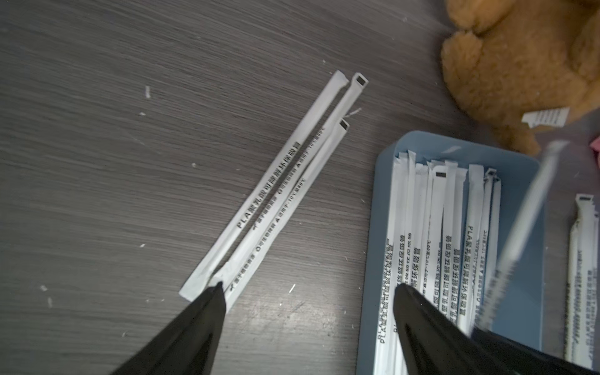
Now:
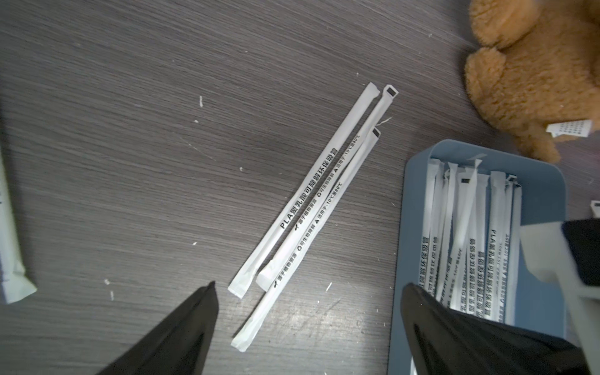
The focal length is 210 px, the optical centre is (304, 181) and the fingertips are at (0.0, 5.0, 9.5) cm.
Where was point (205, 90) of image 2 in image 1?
[152, 80]
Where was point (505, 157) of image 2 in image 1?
[482, 150]
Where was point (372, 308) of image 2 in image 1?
[339, 310]
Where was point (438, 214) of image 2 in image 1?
[411, 210]
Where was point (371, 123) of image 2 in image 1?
[338, 114]
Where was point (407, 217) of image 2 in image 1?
[377, 214]
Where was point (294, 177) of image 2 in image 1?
[253, 173]
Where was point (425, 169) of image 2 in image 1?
[391, 163]
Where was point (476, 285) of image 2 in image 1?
[450, 284]
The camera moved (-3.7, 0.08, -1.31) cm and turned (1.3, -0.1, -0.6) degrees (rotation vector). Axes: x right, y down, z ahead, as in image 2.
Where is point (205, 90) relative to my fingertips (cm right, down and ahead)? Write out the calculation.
In image 1: (152, 80)
Lens distortion: small
With the camera's turn undone = (152, 80) rotated by (-1.3, 0.1, 0.6) degrees = (155, 84)
Shift in x = 155 − 205 = -50 px
Pixels from centre = 155 − 304 = -149 px
Depth = (focal length × move right − pixels from centre × move ahead) ÷ shift = (210 × (-3.7) − (-149) × (-1.31)) ÷ (-50) = (-777 − 195.19) ÷ (-50) = -972.19 ÷ (-50) = 19.4 cm
Right of the camera ≈ -9.2 cm
Down from the camera ≈ -7.9 cm
Offset = (right, down, depth) − fingertips = (-9.2, -7.9, 19.4) − (0.0, 5.0, 9.5) = (-9.2, -12.9, 9.9) cm
Would the fingertips close on that exact spot? no
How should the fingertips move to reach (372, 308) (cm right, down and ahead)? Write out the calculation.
In image 1: (339, 310)
Lens distortion: small
With the camera's turn undone = (339, 310) rotated by (-1.3, 0.1, 0.6) degrees = (338, 317)
Shift in x = 338 − 372 = -34 px
Pixels from centre = 338 − 304 = 34 px
Depth = (focal length × move right − pixels from centre × move ahead) ÷ shift = (210 × (-3.7) − 34 × (-1.31)) ÷ (-34) = (-777 − (-44.54)) ÷ (-34) = -732.46 ÷ (-34) = 21.5 cm
Right of the camera ≈ 6.9 cm
Down from the camera ≈ 12.2 cm
Offset = (right, down, depth) − fingertips = (6.9, 12.2, 21.5) − (0.0, 5.0, 9.5) = (6.9, 7.2, 12.0) cm
Would the fingertips close on that exact spot? no
